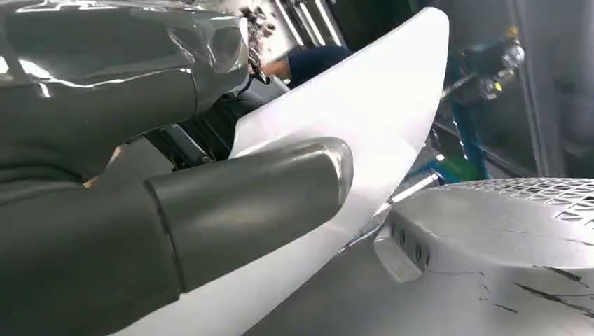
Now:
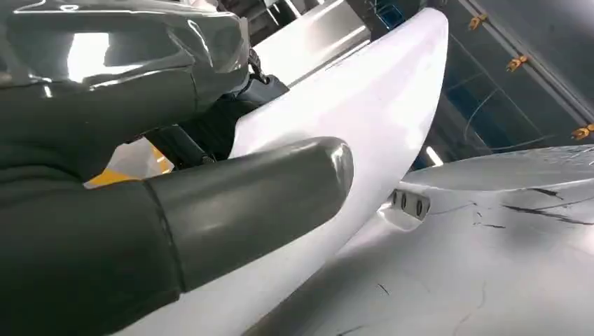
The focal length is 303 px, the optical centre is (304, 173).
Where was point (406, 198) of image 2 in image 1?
[405, 235]
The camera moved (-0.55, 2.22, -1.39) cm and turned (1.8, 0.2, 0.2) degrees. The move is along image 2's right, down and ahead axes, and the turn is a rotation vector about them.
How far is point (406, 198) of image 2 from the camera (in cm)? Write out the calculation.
Match in image 1: (405, 235)
Lens distortion: small
Without the rotation = (405, 235) rotated by (-1.8, -0.2, -0.2) degrees = (405, 245)
Disparity in y = 245 - 198 = 47 px
Pixels from centre = 245 - 173 = 72 px
Depth = (focal length * move down - pixels from centre * move ahead) / disparity = (303 * 2.22 - 72 * (-1.39)) / 47 = (672.66 - (-100.08)) / 47 = 772.74 / 47 = 16.4 cm
